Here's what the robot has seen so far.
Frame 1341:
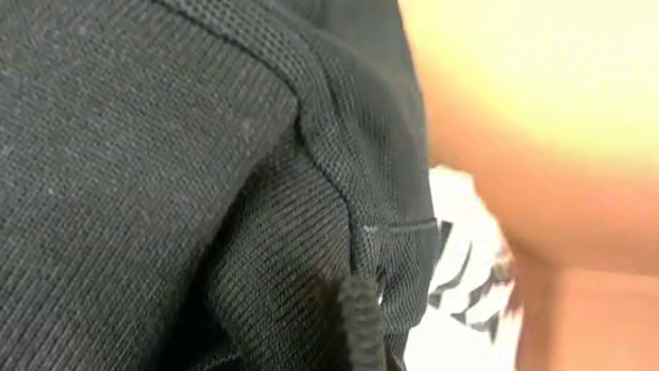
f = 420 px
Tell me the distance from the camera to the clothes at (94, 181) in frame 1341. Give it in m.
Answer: roughly 0.073 m
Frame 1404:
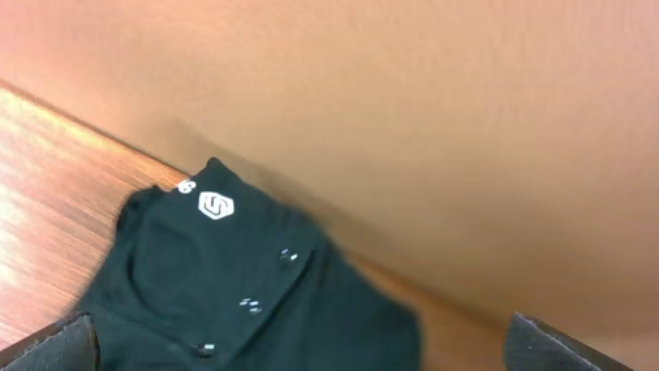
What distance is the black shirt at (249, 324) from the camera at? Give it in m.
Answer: roughly 0.276 m
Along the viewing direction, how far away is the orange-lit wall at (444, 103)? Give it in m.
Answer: roughly 0.299 m
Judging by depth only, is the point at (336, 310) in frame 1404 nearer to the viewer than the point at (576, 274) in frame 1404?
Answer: yes
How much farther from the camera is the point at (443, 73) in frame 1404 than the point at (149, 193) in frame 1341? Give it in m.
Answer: 0.202 m
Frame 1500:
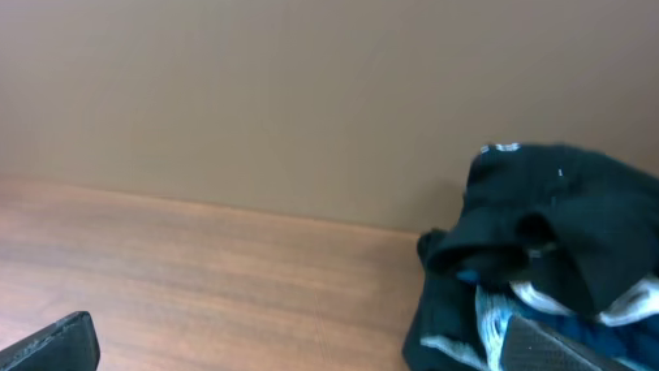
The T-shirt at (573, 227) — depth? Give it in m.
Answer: roughly 0.305 m
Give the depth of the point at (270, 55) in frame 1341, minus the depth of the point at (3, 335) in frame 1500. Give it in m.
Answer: -0.325 m
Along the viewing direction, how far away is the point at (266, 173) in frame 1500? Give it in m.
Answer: roughly 0.671 m
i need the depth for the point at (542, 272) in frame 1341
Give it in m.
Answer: roughly 0.690 m
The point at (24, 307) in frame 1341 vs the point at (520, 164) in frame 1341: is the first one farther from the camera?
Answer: no
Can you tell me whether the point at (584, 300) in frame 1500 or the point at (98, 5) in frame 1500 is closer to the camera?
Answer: the point at (584, 300) in frame 1500
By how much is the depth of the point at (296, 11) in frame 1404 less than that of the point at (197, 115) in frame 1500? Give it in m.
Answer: 0.392 m
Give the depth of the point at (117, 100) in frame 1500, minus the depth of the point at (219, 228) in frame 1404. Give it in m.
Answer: 0.396 m
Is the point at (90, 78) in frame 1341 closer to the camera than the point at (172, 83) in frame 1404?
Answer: yes
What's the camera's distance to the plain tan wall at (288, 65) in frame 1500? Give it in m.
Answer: roughly 0.591 m
